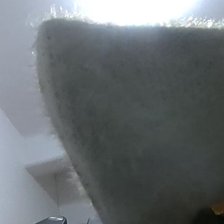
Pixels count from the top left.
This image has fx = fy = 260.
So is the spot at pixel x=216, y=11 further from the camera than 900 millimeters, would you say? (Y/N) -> Y
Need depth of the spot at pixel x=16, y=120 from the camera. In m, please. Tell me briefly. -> Along the camera's viewing axis, the spot at pixel x=16, y=120 is 2.567 meters out.
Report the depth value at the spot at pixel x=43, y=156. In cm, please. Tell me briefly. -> The range from the camera to the spot at pixel x=43, y=156 is 258.5 centimeters.
